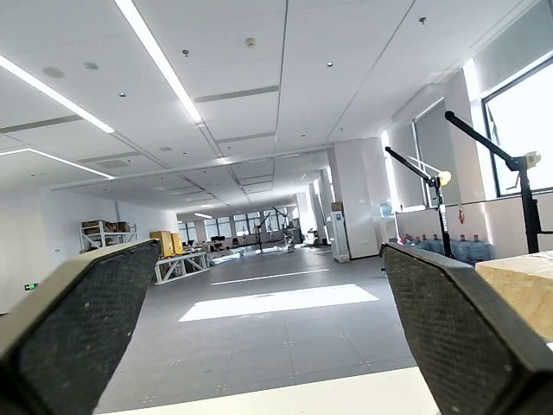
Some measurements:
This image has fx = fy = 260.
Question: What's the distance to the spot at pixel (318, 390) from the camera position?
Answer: about 0.417m

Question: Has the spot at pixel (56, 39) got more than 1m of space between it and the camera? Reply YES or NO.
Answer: YES

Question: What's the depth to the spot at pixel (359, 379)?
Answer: about 0.428m

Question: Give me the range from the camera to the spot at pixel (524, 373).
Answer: about 0.042m

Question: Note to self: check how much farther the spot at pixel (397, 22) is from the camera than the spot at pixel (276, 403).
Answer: about 2.028m

